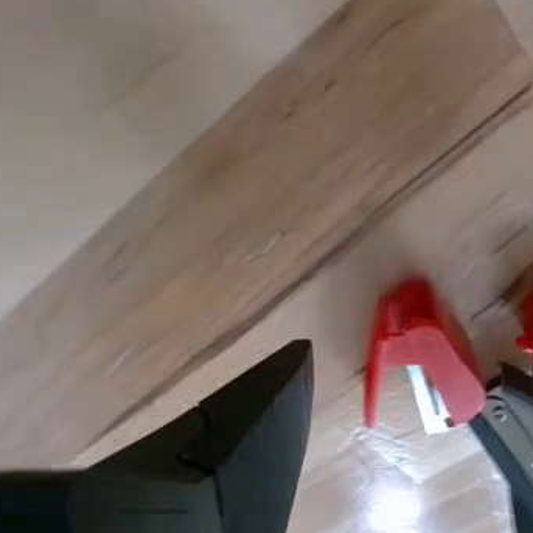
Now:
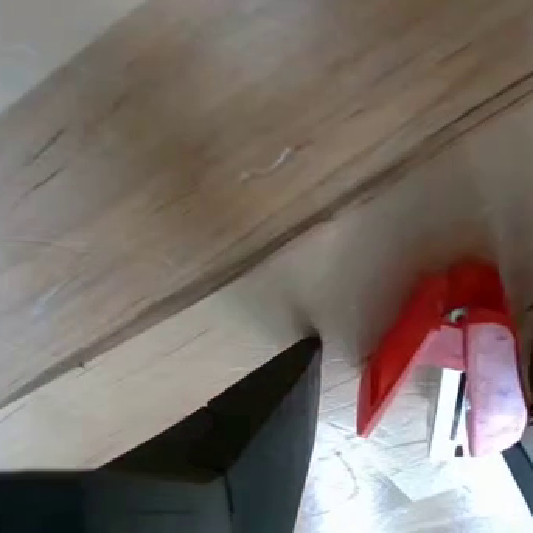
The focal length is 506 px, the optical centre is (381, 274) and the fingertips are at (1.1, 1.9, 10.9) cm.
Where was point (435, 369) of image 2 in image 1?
[408, 373]
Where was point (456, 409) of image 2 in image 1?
[430, 392]
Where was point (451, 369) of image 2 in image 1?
[413, 364]
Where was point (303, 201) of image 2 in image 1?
[292, 268]
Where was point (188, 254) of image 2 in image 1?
[219, 313]
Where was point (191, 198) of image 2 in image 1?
[216, 275]
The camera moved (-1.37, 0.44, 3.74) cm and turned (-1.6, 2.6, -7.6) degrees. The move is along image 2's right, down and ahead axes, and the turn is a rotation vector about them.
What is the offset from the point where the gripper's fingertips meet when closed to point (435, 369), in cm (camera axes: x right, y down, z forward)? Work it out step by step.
Match in image 1: (408, 373)
Lens distortion: small
Without the rotation = (408, 373) rotated by (1.6, -2.6, 7.6) degrees = (373, 360)
Shift in x = 373 - 435 = -62 px
Pixels from centre = 373 - 381 = -8 px
Depth = (focal length × move right - pixels from centre × move ahead) / shift = (506 × (-1.37) - (-8) × 3.74) / (-62) = (-693.22 - (-29.92)) / (-62) = -663.3 / (-62) = 10.7 cm
Right of the camera = (x - centre x) × depth / focal length = (435 - 381) × 10.7 / 506 = 1.1 cm
Down from the camera = (y - centre y) × depth / focal length = (369 - 274) × 10.7 / 506 = 2.0 cm
From the fingertips = (right, down, depth) - fingertips = (1.1, 2.0, 10.7) - (1.1, 1.9, 10.9) = (0.0, 0.1, -0.2) cm
Between the fingers? yes
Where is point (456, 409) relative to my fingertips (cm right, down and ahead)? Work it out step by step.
Match in image 1: (430, 392)
Lens distortion: small
Without the rotation = (430, 392) rotated by (1.6, -2.6, 7.6) degrees = (392, 381)
Shift in x = 392 - 456 = -64 px
Pixels from centre = 392 - 381 = 11 px
Depth = (focal length × move right - pixels from centre × move ahead) / shift = (506 × (-1.37) - 11 × 3.74) / (-64) = (-693.22 - 41.14) / (-64) = -734.36 / (-64) = 11.5 cm
Right of the camera = (x - centre x) × depth / focal length = (456 - 381) × 11.5 / 506 = 1.7 cm
Down from the camera = (y - centre y) × depth / focal length = (409 - 274) × 11.5 / 506 = 3.1 cm
From the fingertips = (right, down, depth) - fingertips = (1.7, 3.1, 11.5) - (1.1, 1.9, 10.9) = (0.6, 1.2, 0.6) cm
Between the fingers? maybe
